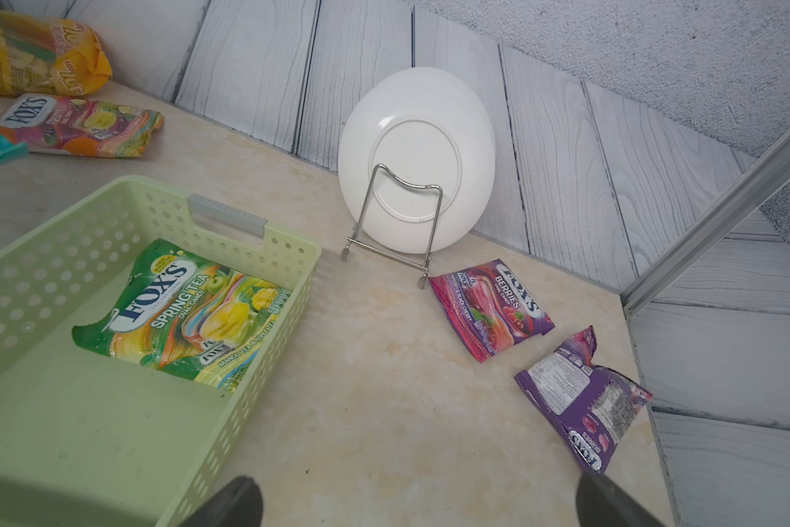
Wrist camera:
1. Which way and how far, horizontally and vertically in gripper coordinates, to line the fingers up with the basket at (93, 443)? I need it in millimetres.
left 260 / down 128
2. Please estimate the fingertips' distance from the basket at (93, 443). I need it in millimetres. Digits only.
313
